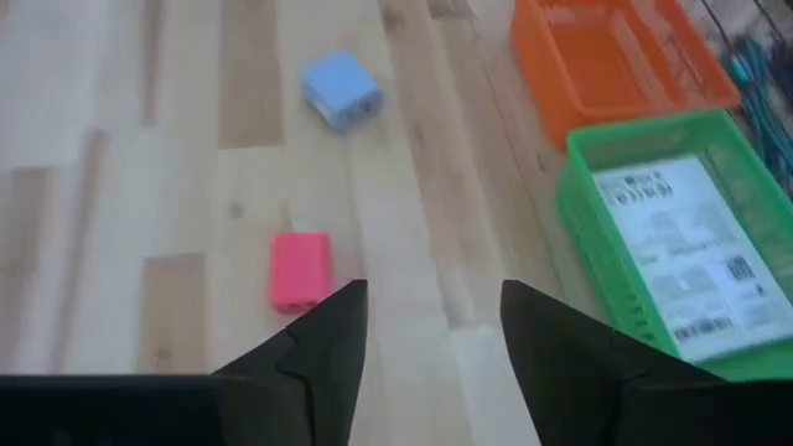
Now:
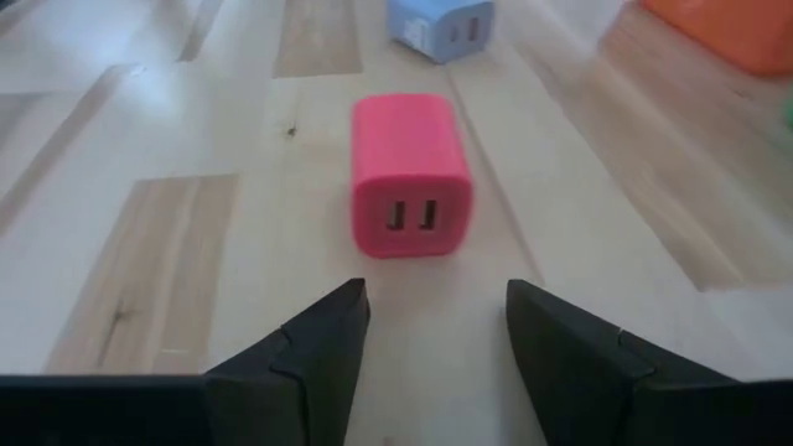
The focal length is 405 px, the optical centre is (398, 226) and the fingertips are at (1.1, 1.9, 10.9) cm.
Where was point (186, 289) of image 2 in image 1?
[190, 337]
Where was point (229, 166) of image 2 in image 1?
[197, 244]
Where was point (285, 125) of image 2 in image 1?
[231, 205]
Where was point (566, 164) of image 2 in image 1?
[407, 237]
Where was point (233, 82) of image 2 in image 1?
[189, 153]
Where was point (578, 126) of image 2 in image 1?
[423, 201]
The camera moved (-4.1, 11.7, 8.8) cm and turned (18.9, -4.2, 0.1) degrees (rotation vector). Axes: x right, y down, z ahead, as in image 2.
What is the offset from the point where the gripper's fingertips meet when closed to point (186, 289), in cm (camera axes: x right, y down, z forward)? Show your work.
In image 1: (190, 337)
Lens distortion: small
Without the rotation = (190, 337) rotated by (-18.9, 4.2, -0.1) degrees = (197, 494)
Disparity in y = 494 - 289 = 205 px
Pixels from centre = 494 - 226 = 268 px
Depth = (focal length · move down - pixels from centre · move ahead) / disparity = (405 · 11.7 - 268 · 8.8) / 205 = (4738.5 - 2358.4) / 205 = 2380.1 / 205 = 11.6 cm
Right of the camera = (x - centre x) · depth / focal length = (186 - 398) · 11.6 / 405 = -6.1 cm
Down from the camera = (y - centre y) · depth / focal length = (289 - 226) · 11.6 / 405 = 1.8 cm
Offset = (right, down, depth) - fingertips = (-6.1, 1.8, 11.6) - (1.1, 1.9, 10.9) = (-7.2, -0.1, 0.7) cm
Would closing now pinch that exact spot? no
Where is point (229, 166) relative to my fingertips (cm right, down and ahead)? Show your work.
In image 1: (197, 244)
Lens distortion: small
Without the rotation = (197, 244) rotated by (-18.9, 4.2, -0.1) degrees = (220, 382)
Disparity in y = 382 - 166 = 216 px
Pixels from centre = 382 - 226 = 156 px
Depth = (focal length · move down - pixels from centre · move ahead) / disparity = (405 · 11.7 - 156 · 8.8) / 216 = (4738.5 - 1372.8) / 216 = 3365.7 / 216 = 15.6 cm
Right of the camera = (x - centre x) · depth / focal length = (229 - 398) · 15.6 / 405 = -6.5 cm
Down from the camera = (y - centre y) · depth / focal length = (166 - 226) · 15.6 / 405 = -2.3 cm
Offset = (right, down, depth) - fingertips = (-6.5, -2.3, 15.6) - (1.1, 1.9, 10.9) = (-7.6, -4.2, 4.7) cm
Would closing now pinch that exact spot? no
